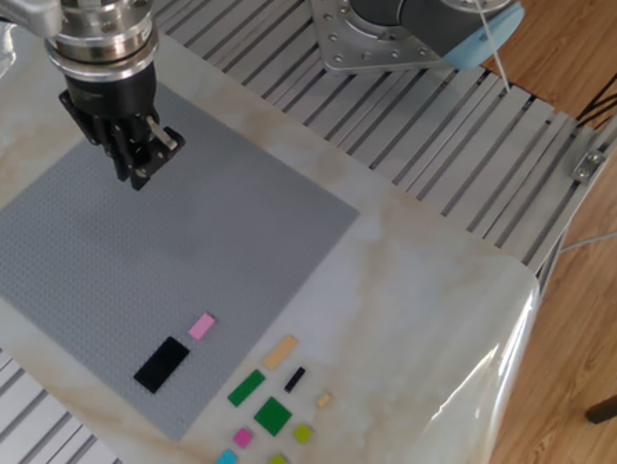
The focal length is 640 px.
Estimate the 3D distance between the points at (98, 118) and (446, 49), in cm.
54.0
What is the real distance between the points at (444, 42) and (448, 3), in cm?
6.3
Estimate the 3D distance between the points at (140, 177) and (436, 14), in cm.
49.1
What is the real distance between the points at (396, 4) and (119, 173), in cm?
51.4
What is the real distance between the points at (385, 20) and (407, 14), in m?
0.07
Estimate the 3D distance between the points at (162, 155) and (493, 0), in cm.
52.0
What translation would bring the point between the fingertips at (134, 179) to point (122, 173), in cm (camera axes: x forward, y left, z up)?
-0.9, 1.1, 0.5
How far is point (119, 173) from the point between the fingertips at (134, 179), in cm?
1.9
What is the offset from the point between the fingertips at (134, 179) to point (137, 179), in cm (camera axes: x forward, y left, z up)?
-2.3, -0.7, -0.1
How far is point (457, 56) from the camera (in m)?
0.88
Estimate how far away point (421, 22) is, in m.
0.90
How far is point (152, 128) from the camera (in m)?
0.55
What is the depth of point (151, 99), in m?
0.54
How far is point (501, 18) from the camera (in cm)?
83.9
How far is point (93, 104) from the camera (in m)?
0.52
